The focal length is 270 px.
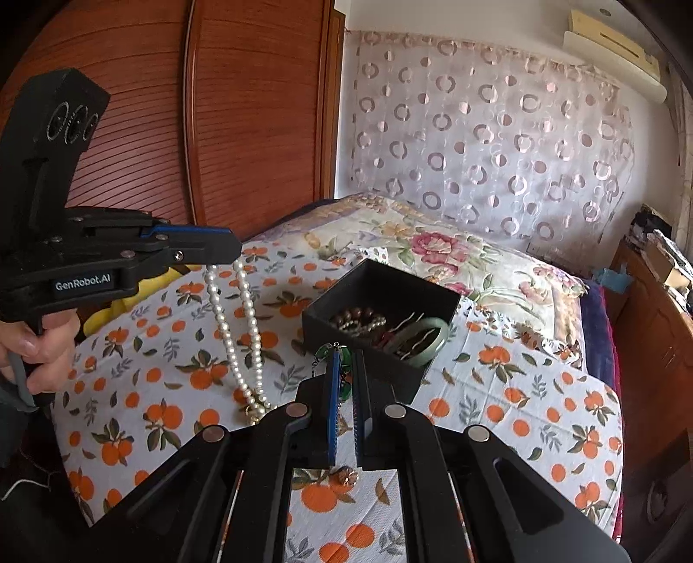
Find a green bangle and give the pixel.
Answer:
[418,342]

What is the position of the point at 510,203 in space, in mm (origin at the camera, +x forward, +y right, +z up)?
(1625, 1225, 654)

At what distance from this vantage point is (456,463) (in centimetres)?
6.3

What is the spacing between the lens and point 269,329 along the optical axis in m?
0.308

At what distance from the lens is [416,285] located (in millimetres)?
309

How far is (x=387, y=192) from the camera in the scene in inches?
84.70

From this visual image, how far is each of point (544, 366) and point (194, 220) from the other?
3.437ft

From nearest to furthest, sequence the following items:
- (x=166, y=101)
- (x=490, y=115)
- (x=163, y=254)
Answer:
(x=163, y=254)
(x=166, y=101)
(x=490, y=115)

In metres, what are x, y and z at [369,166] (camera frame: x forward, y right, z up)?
(2.112, 0.212, 1.078)

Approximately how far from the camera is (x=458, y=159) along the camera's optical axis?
1.686 meters

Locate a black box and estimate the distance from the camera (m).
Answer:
(390,295), 0.331 m

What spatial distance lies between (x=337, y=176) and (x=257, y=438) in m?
2.515

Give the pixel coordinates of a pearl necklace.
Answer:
(255, 338)

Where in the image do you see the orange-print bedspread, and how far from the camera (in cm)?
(542, 390), 23.6 cm

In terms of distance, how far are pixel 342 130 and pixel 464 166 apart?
109.6 centimetres

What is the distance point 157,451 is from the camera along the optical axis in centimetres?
16.6

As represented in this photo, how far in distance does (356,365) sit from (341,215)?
3.820 feet

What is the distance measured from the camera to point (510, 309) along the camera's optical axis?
0.783 meters

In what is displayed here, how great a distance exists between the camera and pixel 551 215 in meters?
1.464

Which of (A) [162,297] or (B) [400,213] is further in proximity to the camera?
(B) [400,213]

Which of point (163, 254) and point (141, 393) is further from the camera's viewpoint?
point (141, 393)
